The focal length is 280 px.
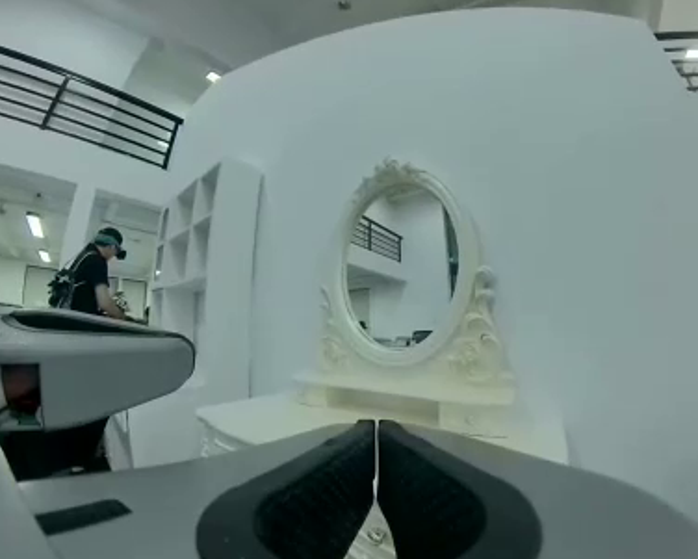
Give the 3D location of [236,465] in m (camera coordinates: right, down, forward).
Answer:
(-0.034, 0.054, 0.072)

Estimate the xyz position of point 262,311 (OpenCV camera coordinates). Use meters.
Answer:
(-0.402, 0.145, 1.290)

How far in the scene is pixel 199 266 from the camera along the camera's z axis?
4.416 feet

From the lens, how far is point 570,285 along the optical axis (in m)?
0.575

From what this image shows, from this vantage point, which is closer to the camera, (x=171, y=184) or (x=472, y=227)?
(x=472, y=227)

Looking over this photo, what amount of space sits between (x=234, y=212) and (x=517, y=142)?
47.28 inches

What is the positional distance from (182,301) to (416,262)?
1.461m

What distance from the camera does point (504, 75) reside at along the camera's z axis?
717 mm

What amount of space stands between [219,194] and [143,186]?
195.6 cm

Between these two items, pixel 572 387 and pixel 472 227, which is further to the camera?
pixel 472 227

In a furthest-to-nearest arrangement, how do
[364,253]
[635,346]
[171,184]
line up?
[171,184]
[364,253]
[635,346]

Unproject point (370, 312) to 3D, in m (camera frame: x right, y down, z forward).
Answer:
(0.071, 0.112, 0.933)

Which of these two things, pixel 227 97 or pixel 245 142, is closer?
pixel 245 142

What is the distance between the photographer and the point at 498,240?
2.288ft

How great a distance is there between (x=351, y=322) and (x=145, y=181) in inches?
110.37

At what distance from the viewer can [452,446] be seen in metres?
0.080

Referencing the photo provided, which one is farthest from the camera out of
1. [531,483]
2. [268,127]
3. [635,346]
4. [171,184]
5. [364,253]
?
[171,184]

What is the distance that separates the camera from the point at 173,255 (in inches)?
63.55

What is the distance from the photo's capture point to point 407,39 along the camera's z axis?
37.73 inches

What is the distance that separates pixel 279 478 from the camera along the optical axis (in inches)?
2.63

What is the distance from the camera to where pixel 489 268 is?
0.697 meters

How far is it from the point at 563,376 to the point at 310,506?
2.420 ft

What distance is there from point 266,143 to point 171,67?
3.161 m
